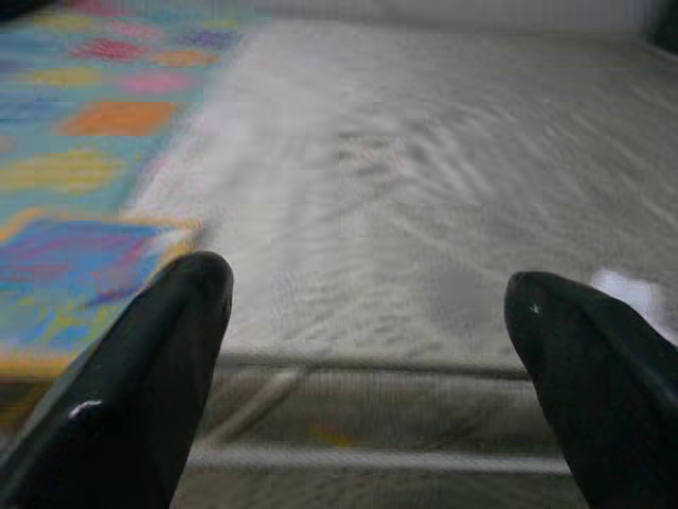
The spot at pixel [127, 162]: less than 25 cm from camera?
No.

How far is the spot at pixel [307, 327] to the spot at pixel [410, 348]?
About 7.7 cm.

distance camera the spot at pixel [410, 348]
About 31.0 cm.

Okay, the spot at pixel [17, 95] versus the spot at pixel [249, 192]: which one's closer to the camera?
The spot at pixel [249, 192].

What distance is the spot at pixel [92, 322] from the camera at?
About 29.9 cm.

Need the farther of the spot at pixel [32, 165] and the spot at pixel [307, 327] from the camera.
The spot at pixel [32, 165].

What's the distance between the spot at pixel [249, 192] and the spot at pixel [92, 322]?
About 22.4 cm.

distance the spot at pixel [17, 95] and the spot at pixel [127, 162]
About 31.5 cm.

